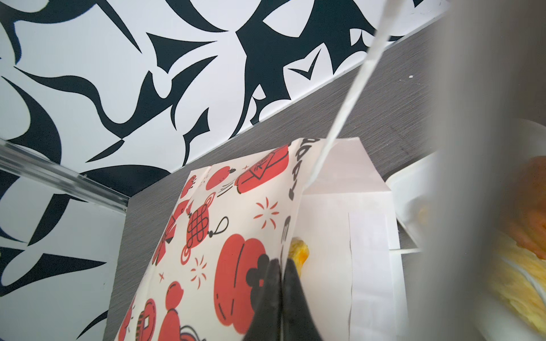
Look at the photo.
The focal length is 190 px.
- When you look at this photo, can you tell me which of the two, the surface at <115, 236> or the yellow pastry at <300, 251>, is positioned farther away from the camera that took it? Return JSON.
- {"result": "surface at <115, 236>"}
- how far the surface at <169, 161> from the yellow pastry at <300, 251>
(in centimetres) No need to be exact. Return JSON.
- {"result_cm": 42}
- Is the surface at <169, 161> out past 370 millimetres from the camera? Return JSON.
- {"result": true}
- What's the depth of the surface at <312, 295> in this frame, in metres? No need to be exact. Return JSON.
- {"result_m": 0.24}
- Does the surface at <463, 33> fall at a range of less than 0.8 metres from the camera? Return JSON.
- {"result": true}
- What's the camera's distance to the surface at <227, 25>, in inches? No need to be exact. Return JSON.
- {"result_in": 14}
